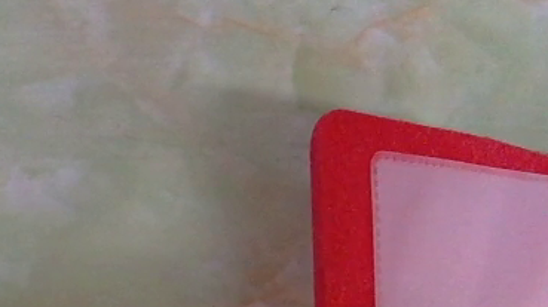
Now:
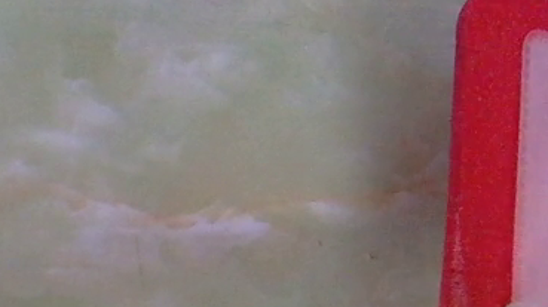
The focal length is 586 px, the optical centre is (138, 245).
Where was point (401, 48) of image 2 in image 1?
[249, 159]
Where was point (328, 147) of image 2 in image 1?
[181, 260]
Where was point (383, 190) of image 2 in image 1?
[237, 301]
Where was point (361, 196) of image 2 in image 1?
out of view
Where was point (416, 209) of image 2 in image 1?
out of view
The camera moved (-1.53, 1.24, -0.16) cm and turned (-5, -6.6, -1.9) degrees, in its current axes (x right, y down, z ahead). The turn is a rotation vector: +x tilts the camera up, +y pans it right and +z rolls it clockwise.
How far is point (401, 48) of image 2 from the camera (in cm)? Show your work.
Match in image 1: (249, 159)
Lens distortion: small
Corrected for the turn = (249, 159) rotated by (5, 6.6, 1.9) degrees = (327, 108)
Parallax in x = 327 − 401 = -74 px
Pixels from centre = 327 − 138 = 189 px
Depth = (focal length × move right − pixels from centre × move ahead) / parallax = (586 × (-1.53) − 189 × (-0.16)) / (-74) = (-896.58 − (-30.24)) / (-74) = -866.34 / (-74) = 11.7 cm
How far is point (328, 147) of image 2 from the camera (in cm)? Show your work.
Match in image 1: (181, 260)
Lens distortion: small
Corrected for the turn = (181, 260) rotated by (5, 6.6, 1.9) degrees = (250, 211)
Parallax in x = 250 − 328 = -78 px
Pixels from centre = 250 − 138 = 112 px
Depth = (focal length × move right − pixels from centre × move ahead) / parallax = (586 × (-1.53) − 112 × (-0.16)) / (-78) = (-896.58 − (-17.92)) / (-78) = -878.66 / (-78) = 11.3 cm
